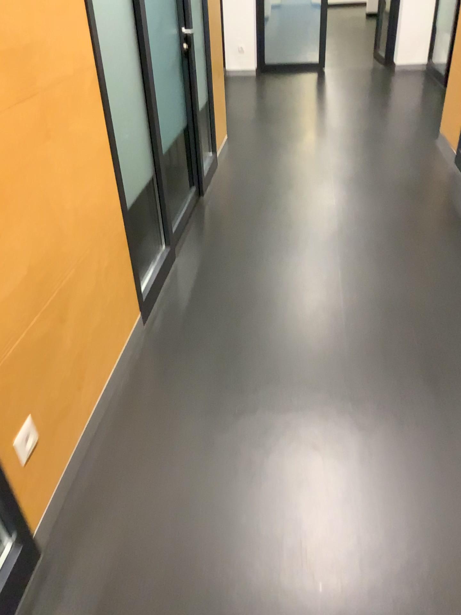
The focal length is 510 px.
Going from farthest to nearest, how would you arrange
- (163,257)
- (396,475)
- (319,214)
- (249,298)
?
(319,214)
(163,257)
(249,298)
(396,475)

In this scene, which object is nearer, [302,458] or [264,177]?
[302,458]

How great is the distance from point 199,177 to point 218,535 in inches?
111

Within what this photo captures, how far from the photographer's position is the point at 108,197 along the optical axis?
1.84 metres

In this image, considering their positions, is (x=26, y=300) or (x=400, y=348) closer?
(x=26, y=300)

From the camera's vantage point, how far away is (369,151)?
4105 mm

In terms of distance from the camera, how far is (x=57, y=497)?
1.52 meters

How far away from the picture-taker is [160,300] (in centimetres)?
249

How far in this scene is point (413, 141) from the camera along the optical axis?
168 inches

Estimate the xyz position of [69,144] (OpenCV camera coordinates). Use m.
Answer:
(-0.47, -0.46, 1.51)

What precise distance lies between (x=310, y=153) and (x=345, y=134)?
574 mm

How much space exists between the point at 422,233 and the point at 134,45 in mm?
1883

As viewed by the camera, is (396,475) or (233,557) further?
(396,475)

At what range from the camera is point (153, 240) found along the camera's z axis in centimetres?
244

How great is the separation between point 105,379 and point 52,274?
1.93ft

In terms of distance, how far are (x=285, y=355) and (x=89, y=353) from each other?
0.78 meters

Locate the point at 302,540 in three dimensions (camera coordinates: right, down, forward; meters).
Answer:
(0.20, 0.66, 1.41)

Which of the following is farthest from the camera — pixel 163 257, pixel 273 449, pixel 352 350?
pixel 163 257

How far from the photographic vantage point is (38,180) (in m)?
1.34

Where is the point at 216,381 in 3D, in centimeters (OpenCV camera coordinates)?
(-5, 31, 195)

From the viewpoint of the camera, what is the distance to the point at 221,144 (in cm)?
420

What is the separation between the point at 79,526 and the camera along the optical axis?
149cm

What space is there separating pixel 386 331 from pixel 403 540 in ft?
3.13
